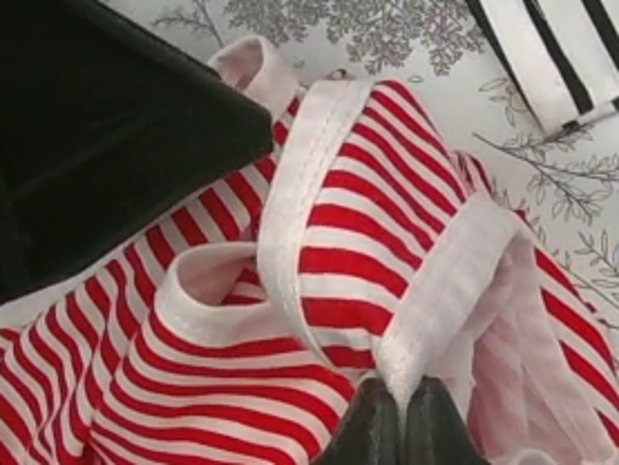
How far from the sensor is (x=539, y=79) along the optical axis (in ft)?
0.916

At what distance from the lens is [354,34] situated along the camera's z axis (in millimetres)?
337

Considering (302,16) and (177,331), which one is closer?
(177,331)

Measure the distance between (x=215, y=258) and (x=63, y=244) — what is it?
3.7cm

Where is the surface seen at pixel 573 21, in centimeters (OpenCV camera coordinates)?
(8.6, -6.9, 28.2)

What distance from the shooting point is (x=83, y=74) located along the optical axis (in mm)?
191

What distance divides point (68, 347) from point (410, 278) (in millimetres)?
141

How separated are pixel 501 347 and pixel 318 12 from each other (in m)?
0.203

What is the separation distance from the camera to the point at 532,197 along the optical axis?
11.38 inches

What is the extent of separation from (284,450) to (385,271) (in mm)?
78

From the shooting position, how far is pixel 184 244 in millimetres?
250

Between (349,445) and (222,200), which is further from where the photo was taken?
(222,200)

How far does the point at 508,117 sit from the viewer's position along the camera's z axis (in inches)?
11.77

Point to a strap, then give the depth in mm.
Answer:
(436, 311), 153 mm

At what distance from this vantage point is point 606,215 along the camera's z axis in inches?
10.83

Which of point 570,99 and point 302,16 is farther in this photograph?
point 302,16

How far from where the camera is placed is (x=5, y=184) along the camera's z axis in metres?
0.176

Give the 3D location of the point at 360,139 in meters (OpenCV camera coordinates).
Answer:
(0.010, -0.018, 0.173)
